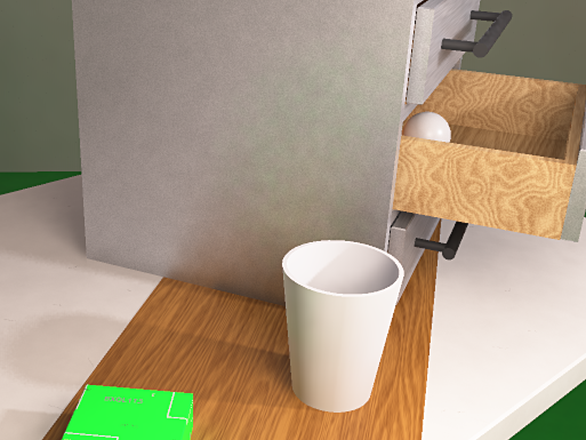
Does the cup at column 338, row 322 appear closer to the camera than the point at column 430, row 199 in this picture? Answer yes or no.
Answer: Yes
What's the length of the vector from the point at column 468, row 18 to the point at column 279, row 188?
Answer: Approx. 254 mm
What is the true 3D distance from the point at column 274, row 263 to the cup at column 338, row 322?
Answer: Approx. 163 mm
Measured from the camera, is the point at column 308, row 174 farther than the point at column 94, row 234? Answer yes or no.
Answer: No
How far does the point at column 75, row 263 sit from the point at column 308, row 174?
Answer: Approx. 248 mm
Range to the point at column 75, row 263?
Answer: Approx. 727 mm
